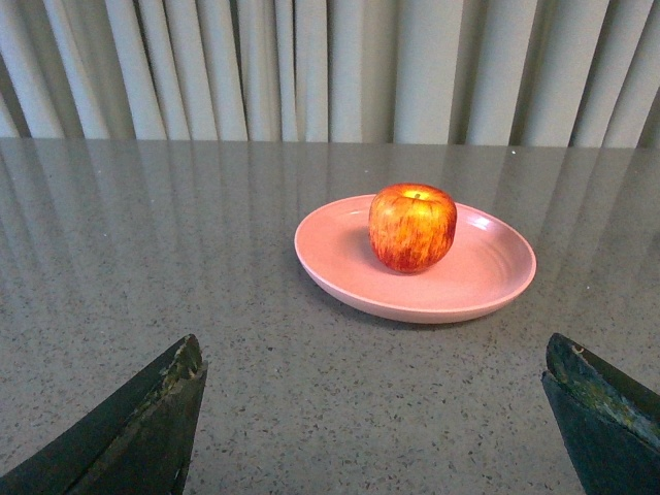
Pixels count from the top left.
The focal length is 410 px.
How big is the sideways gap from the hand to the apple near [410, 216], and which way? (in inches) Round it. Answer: right by 2 inches
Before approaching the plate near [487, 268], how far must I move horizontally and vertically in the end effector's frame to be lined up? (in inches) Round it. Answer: right by 5 inches / down by 4 inches
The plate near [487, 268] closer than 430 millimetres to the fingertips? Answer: yes
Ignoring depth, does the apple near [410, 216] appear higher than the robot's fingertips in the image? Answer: yes
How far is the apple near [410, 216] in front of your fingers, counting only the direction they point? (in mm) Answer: 197 millimetres
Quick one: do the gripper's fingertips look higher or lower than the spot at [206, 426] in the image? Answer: higher
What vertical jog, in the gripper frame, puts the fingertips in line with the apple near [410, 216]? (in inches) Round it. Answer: down by 2 inches
